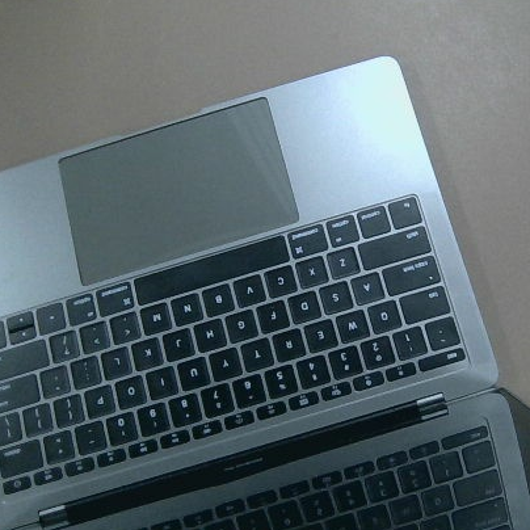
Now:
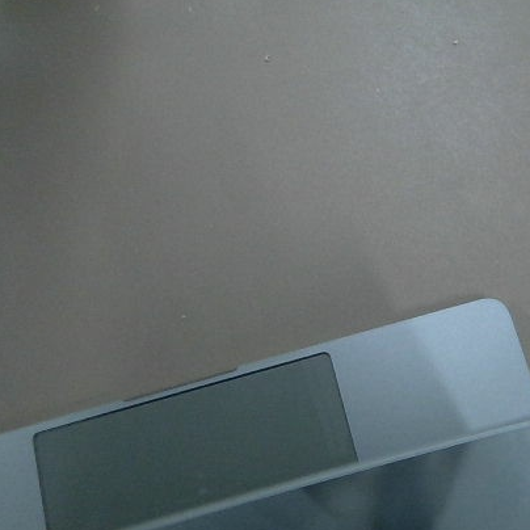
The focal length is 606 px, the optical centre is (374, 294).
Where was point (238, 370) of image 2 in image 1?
[200, 112]
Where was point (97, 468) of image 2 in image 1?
[103, 181]
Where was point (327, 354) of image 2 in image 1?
[265, 98]
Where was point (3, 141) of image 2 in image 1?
out of view
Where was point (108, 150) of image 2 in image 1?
out of view
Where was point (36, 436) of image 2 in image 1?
[60, 161]
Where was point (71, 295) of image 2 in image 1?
[82, 71]
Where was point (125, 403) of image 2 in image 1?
[121, 137]
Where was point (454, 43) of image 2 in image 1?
out of view
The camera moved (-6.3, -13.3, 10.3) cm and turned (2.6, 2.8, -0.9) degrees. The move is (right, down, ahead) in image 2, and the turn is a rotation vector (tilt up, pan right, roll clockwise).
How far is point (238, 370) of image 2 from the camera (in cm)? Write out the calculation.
Match in image 1: (200, 112)
Lens distortion: small
With the camera's turn undone = (200, 112) rotated by (-2.6, -2.8, 0.9) degrees = (173, 136)
Disparity in y = 136 − 370 = -234 px
Pixels from centre = 136 − 294 = -158 px
Depth = (focal length × move down − pixels from centre × move ahead) ÷ disparity = (606 × (-13.3) − (-158) × 10.3) ÷ (-234) = (-8059.8 − (-1627.4)) ÷ (-234) = -6432.4 ÷ (-234) = 27.5 cm
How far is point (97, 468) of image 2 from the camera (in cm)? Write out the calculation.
Match in image 1: (103, 181)
Lens distortion: small
With the camera's turn undone = (103, 181) rotated by (-2.6, -2.8, 0.9) degrees = (71, 202)
Disparity in y = 202 − 468 = -266 px
Pixels from centre = 202 − 294 = -92 px
Depth = (focal length × move down − pixels from centre × move ahead) ÷ disparity = (606 × (-13.3) − (-92) × 10.3) ÷ (-266) = (-8059.8 − (-947.6)) ÷ (-266) = -7112.2 ÷ (-266) = 26.7 cm
